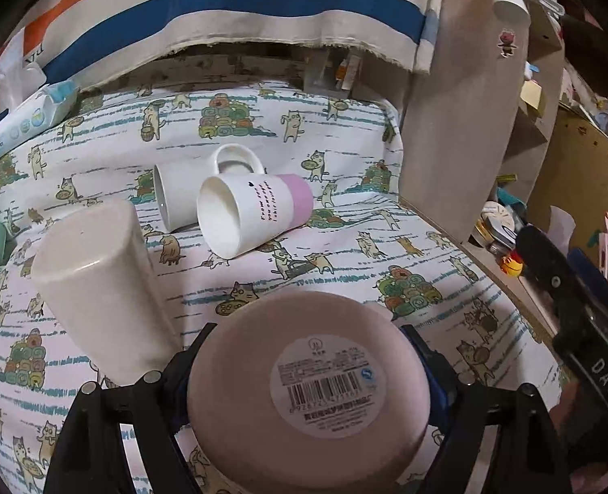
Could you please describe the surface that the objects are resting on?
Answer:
White fabric with a cartoon animal print
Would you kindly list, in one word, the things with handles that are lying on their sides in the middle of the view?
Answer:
Mugs
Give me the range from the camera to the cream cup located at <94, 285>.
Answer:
7.6 cm
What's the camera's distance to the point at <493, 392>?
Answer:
5.5 cm
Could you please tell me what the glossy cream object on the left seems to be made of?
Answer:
Glazed ceramic
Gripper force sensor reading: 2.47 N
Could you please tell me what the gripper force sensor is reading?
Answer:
The gripper force sensor is reading 2.47 N.
